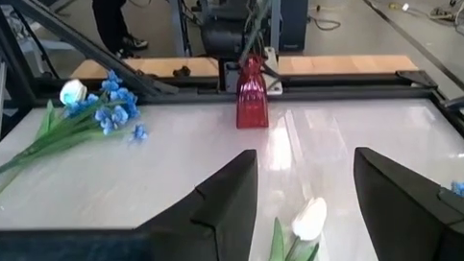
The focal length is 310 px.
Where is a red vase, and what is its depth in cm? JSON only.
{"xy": [251, 117], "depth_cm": 50.3}
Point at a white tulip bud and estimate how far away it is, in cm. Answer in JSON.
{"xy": [306, 225], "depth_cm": 34.2}
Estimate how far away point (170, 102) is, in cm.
56.4
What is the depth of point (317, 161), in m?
0.45
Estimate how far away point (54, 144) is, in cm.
45.3
